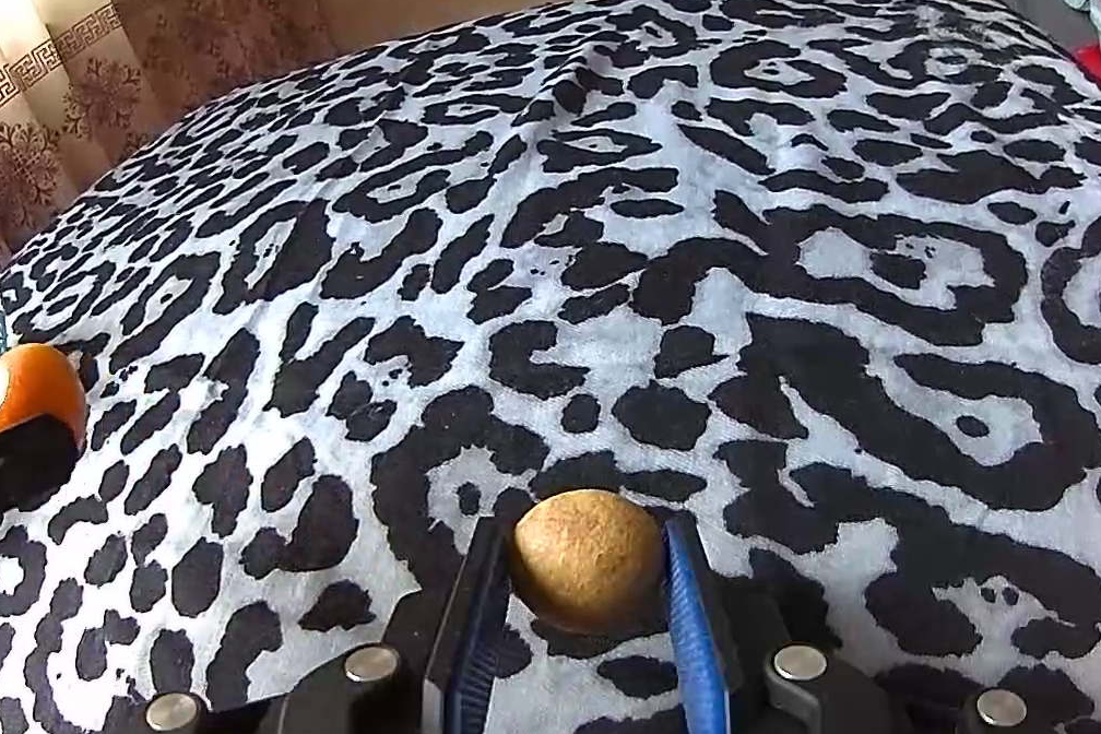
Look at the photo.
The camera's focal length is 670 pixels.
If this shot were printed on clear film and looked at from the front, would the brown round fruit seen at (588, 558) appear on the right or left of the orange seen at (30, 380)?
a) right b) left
a
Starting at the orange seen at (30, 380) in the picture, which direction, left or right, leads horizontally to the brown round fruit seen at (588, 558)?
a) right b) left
a
